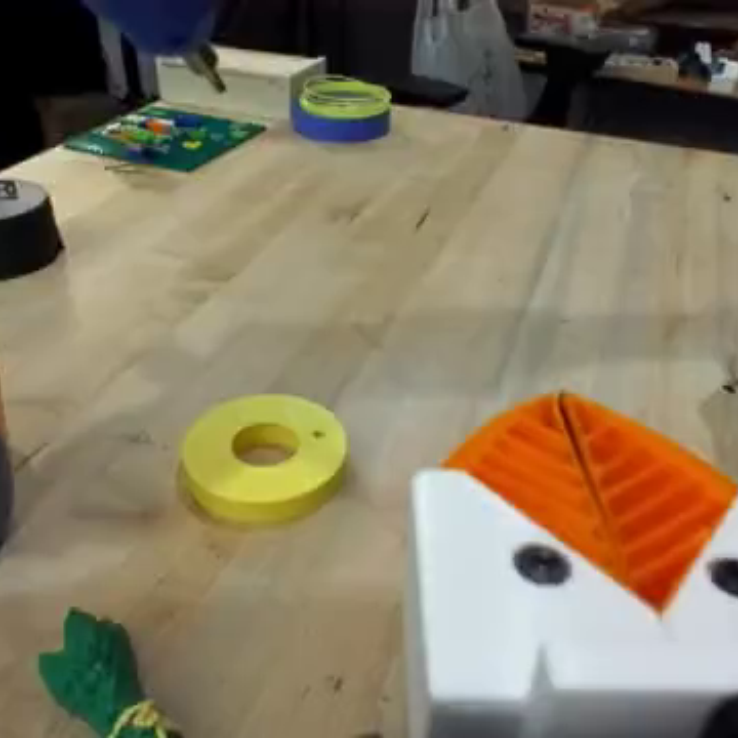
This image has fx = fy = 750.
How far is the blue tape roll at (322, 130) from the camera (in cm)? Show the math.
Real size: about 11.3 cm
Edges: (292, 119), (388, 130)
Size in pixels = sqrt((388 - 292)^2 + (130 - 119)^2) = 97 px
Distance from the camera = focal length * real size / size in pixels = 750 * 11.3 / 97 = 87.4 cm
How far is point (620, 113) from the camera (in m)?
1.92
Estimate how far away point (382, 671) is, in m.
0.31
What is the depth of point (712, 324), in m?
0.56
